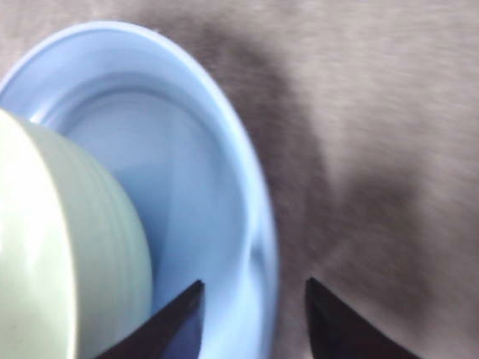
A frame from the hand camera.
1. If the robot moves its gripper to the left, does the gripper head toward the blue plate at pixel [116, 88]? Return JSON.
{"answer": true}
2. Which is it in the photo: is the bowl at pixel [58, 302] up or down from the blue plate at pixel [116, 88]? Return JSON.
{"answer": "down"}
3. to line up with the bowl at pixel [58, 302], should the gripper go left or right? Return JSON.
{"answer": "left"}
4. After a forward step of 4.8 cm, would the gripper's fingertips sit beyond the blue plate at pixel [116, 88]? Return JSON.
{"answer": false}
